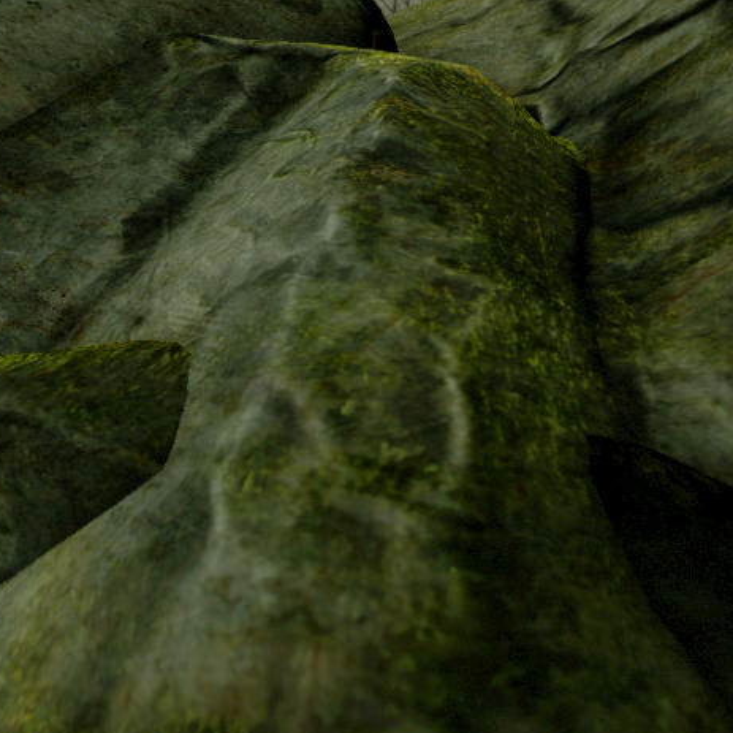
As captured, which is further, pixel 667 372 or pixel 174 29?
pixel 174 29

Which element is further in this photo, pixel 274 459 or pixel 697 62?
pixel 697 62

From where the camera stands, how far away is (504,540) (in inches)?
16.0

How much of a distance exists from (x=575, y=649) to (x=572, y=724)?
5 cm

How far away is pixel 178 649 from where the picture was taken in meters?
0.44

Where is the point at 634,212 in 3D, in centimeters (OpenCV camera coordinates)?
(57, -33, 101)

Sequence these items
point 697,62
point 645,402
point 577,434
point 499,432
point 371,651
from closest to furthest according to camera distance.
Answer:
1. point 371,651
2. point 499,432
3. point 577,434
4. point 645,402
5. point 697,62

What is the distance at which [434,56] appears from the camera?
1881 millimetres

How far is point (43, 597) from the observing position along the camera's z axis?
60cm

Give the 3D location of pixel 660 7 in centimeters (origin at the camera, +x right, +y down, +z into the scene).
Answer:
(78, -96, 121)

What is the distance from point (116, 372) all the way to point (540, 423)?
58 centimetres

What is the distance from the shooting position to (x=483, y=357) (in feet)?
1.78

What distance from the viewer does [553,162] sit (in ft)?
3.70

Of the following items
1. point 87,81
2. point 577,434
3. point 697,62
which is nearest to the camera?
point 577,434

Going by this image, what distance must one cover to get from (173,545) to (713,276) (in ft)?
2.52

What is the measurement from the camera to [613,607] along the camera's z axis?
16.1 inches

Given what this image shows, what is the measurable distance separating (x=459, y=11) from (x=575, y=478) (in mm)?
2350

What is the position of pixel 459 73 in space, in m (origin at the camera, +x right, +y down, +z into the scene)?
(0.22, -0.67, 1.10)

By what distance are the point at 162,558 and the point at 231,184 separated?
0.92 m

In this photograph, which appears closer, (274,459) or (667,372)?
(274,459)

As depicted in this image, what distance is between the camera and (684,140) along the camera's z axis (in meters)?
0.99

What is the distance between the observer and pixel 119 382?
2.40 ft

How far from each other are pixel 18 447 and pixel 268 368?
1.24 feet
